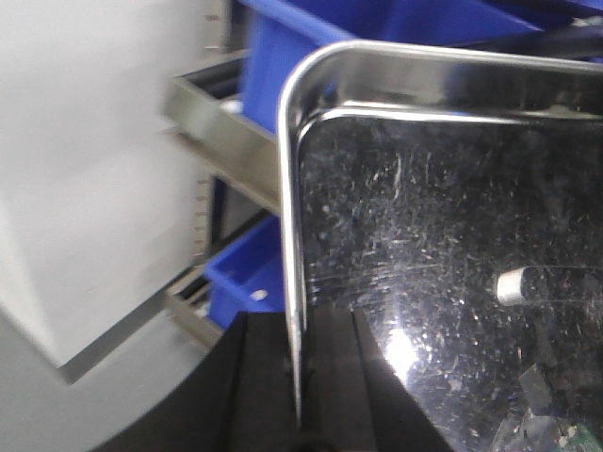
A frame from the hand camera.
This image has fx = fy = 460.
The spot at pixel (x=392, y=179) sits 18.2 centimeters from the camera.
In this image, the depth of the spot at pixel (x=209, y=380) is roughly 8.5 centimeters.
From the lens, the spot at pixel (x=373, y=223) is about 17.5 centimeters away.
